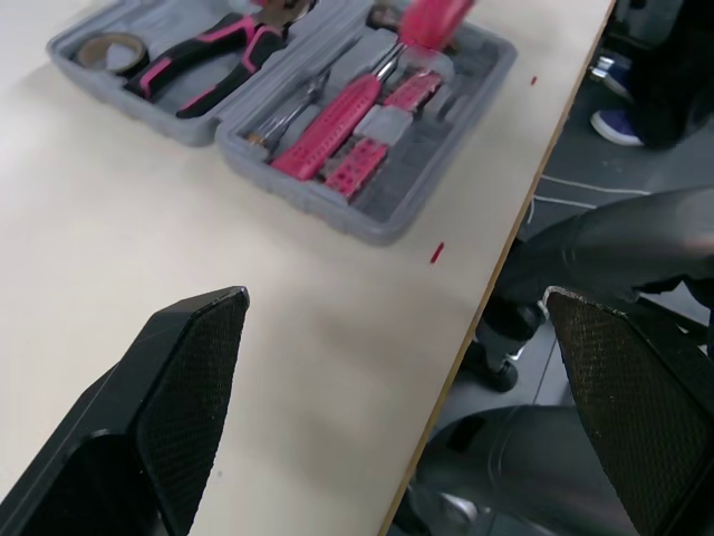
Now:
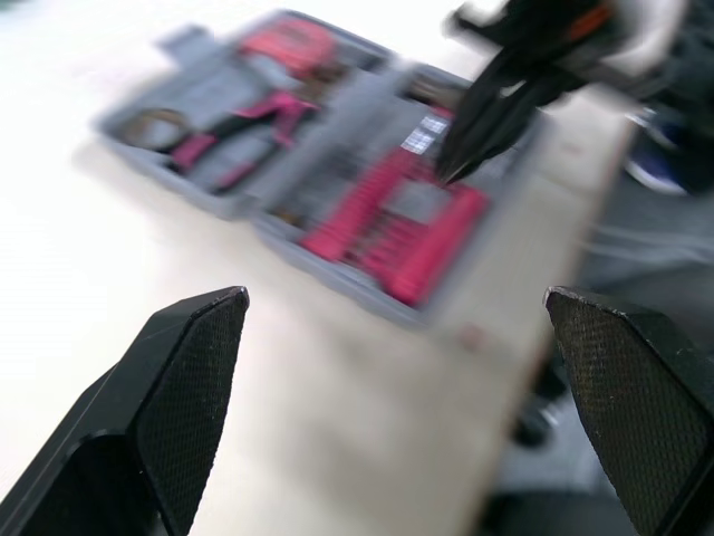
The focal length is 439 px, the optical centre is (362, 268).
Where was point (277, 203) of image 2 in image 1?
[244, 127]
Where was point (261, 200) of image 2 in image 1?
[228, 124]
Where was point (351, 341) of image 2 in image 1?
[322, 256]
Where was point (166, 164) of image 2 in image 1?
[124, 87]
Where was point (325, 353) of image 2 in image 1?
[297, 268]
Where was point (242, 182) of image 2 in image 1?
[207, 106]
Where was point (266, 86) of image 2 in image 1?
[225, 10]
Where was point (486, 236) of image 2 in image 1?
[450, 159]
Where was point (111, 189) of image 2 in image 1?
[68, 114]
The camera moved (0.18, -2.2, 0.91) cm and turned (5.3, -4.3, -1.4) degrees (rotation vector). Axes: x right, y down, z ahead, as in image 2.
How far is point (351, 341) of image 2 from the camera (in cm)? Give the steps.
Match in image 1: (322, 256)
Lens distortion: small
Corrected for the turn = (322, 256) rotated by (-5.3, 4.3, 1.4) degrees = (355, 296)
Shift in y = 296 − 341 = -45 px
Pixels from centre = 296 − 268 = 28 px
Depth = (focal length × move down − pixels from centre × move ahead) ÷ shift = (439 × (-2.2) − 28 × 0.91) ÷ (-45) = (-965.8 − 25.48) ÷ (-45) = -991.28 ÷ (-45) = 22.0 cm
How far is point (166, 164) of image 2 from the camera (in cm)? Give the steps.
Match in image 1: (124, 87)
Lens distortion: small
Corrected for the turn = (124, 87) rotated by (-5.3, 4.3, 1.4) degrees = (176, 133)
Shift in y = 133 − 164 = -31 px
Pixels from centre = 133 − 268 = -135 px
Depth = (focal length × move down − pixels from centre × move ahead) ÷ shift = (439 × (-2.2) − (-135) × 0.91) ÷ (-31) = (-965.8 − (-122.85)) ÷ (-31) = -842.95 ÷ (-31) = 27.2 cm
